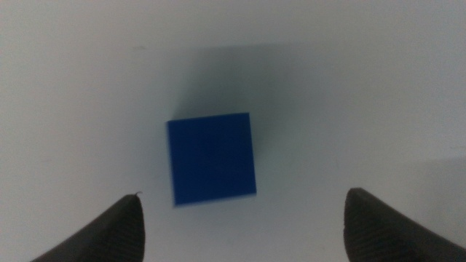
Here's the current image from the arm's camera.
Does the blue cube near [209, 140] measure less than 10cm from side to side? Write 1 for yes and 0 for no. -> 1
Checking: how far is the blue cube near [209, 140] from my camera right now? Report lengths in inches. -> ~8.0in
